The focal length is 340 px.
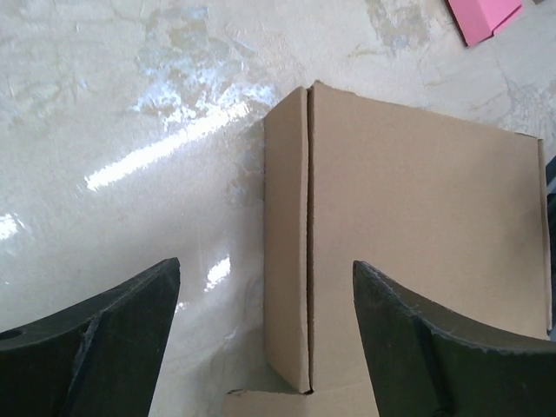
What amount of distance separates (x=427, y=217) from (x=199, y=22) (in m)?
0.213

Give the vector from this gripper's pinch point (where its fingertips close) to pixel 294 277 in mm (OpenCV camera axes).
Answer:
(14, 15, 53)

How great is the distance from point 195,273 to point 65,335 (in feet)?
0.522

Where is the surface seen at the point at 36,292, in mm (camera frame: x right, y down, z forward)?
(-139, 45, 188)

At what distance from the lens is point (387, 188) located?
225 millimetres

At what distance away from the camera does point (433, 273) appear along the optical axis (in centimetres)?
24.2

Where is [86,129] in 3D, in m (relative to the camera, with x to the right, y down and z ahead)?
(-0.119, -0.050, 0.202)

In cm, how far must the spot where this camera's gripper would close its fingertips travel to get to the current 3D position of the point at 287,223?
6.6

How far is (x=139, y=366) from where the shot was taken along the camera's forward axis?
0.106 m

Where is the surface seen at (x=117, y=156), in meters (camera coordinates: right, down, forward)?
(-0.103, -0.034, 0.209)

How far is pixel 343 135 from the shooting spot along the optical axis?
0.211 meters

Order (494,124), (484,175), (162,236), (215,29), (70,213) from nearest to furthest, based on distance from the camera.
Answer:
(70,213)
(162,236)
(215,29)
(484,175)
(494,124)

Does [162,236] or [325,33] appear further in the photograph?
[325,33]

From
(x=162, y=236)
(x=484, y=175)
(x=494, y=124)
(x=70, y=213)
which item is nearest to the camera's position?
(x=70, y=213)

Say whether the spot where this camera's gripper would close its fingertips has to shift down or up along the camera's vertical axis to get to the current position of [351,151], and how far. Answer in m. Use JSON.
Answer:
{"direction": "up", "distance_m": 0.062}

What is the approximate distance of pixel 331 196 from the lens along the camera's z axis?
0.204 m

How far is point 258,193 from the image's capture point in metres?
0.252

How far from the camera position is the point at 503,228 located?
11.10 inches

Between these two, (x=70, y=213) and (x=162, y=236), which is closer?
(x=70, y=213)

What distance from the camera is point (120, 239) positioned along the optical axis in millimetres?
208

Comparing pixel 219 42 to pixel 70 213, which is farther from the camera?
pixel 219 42

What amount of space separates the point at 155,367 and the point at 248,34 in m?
0.232

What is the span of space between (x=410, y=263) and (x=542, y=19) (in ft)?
1.459

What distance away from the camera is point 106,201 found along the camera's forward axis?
0.674 feet

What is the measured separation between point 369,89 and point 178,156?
0.184 meters

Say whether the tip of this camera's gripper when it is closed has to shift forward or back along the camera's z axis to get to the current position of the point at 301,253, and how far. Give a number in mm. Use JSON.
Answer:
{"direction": "forward", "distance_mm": 47}
